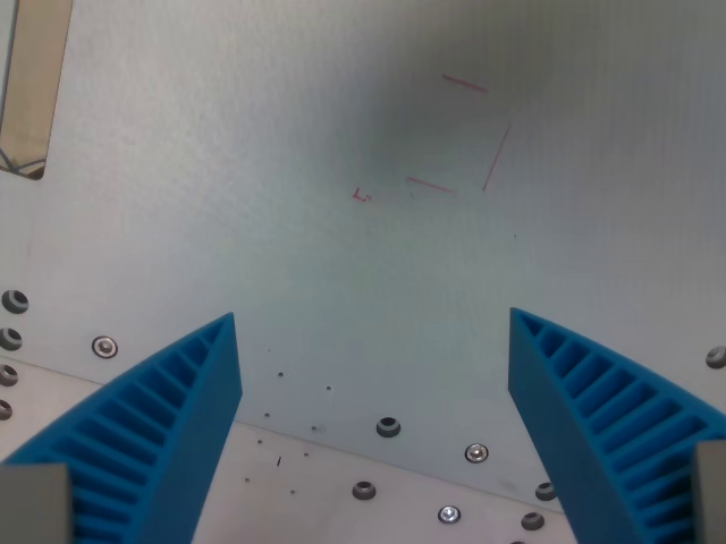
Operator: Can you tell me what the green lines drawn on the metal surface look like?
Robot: They're red, not green: short, thin straight strokes.
Operator: Is the lighter metal plate at pixel (329, 477) or is the pale grey tabletop at pixel (284, 169) the farther one from the camera?
Robot: The more distant is the lighter metal plate.
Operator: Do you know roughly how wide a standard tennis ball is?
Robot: About 6.7 centimetres across
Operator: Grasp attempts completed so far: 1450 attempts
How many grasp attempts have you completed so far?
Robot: I have completed 1450 grasp attempts so far.
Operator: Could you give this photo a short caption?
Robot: Robot gripper above a bare metal work surface
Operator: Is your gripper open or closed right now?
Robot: My gripper is open.
